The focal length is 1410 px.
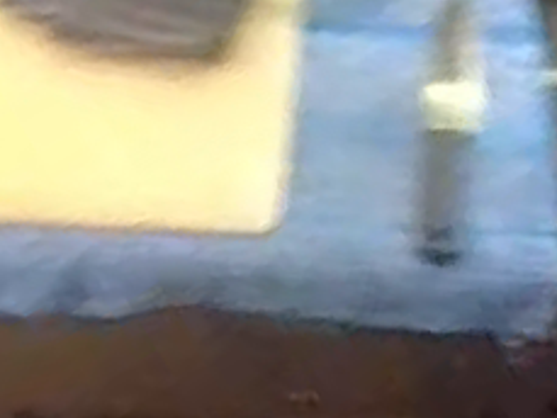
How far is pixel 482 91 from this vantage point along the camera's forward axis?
950 millimetres

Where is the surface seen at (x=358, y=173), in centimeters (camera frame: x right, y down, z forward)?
(5.2, -2.3, 91.8)

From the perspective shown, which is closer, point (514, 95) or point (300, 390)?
point (514, 95)

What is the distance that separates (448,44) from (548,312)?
21.2 cm

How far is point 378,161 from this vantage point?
36.28 inches

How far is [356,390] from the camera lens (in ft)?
3.555

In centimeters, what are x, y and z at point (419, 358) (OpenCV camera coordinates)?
(10.9, 11.5, 108.3)

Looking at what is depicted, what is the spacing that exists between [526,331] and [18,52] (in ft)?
1.269

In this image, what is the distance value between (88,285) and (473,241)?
0.241m

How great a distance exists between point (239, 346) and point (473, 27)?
0.304 meters

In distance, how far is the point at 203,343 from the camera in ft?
3.574

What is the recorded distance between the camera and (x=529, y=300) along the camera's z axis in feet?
2.882

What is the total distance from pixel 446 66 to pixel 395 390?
0.268 m

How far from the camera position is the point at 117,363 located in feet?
3.585

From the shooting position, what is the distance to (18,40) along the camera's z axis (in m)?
0.974

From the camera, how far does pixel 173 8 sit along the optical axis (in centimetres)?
97.5

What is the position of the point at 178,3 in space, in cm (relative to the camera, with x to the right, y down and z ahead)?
(-6.7, -14.1, 97.8)

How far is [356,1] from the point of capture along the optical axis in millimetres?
1004

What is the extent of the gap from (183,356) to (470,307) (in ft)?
0.936
